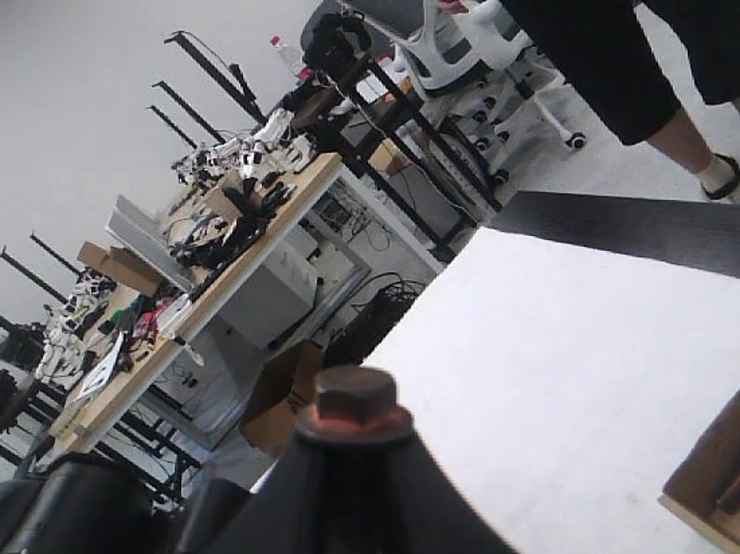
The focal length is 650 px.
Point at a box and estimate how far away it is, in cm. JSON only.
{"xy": [282, 389], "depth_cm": 243.2}
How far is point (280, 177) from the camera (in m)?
2.195
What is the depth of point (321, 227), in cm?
326.6
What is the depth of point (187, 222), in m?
3.330
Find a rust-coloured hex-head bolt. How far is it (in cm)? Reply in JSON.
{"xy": [357, 409], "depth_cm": 10.4}
